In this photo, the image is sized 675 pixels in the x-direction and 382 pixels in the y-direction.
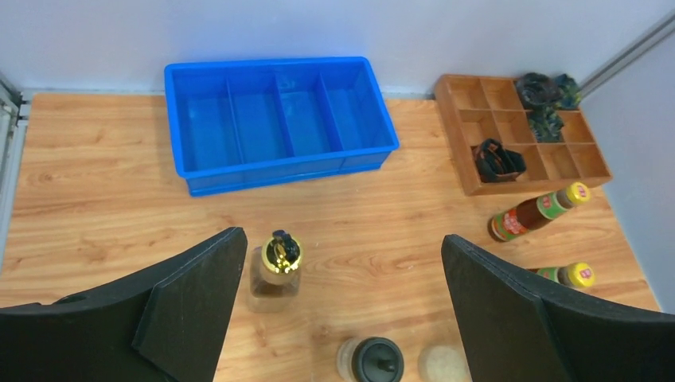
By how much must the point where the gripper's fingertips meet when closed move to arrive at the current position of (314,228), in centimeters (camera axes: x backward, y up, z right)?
(-42.5, -3.8, -4.9)

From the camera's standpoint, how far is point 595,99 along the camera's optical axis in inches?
33.21

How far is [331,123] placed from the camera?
61.9 cm

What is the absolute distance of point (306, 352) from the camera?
19.58 inches

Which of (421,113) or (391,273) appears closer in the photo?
(391,273)

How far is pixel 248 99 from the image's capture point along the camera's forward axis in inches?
24.91

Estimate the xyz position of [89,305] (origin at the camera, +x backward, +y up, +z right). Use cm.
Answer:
(-6.3, -2.1, -4.7)

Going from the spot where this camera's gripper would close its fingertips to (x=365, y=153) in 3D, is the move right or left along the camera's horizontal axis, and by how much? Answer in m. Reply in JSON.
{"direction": "right", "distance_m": 0.036}

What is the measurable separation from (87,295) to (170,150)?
0.546 m

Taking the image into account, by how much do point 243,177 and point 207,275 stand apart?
1.448 ft

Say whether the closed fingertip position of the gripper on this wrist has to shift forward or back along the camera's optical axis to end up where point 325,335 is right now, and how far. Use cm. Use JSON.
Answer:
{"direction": "forward", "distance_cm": 36.4}

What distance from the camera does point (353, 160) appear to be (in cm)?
58.5

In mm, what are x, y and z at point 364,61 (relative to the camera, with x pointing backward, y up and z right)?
(-629, 244, 38)

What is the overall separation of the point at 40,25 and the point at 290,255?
497 mm

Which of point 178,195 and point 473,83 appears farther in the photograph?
point 473,83

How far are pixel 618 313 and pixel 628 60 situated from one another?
959mm

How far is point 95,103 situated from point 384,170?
1.671 ft

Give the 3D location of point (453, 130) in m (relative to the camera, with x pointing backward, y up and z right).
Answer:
(-0.702, 0.130, 0.224)

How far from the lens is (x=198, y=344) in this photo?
0.103 metres

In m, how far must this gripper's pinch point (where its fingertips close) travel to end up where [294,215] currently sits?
0.433

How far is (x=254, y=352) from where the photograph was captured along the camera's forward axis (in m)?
0.482

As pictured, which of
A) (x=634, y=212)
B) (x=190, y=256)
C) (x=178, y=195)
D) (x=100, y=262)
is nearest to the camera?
(x=190, y=256)

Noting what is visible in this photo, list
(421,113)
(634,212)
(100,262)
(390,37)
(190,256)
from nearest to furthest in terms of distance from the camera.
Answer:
(190,256) → (100,262) → (390,37) → (421,113) → (634,212)

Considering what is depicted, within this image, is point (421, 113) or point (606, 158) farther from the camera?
point (606, 158)

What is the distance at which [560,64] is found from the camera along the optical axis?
2.533ft

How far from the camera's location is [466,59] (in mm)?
696

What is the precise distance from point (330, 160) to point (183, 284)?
1.548ft
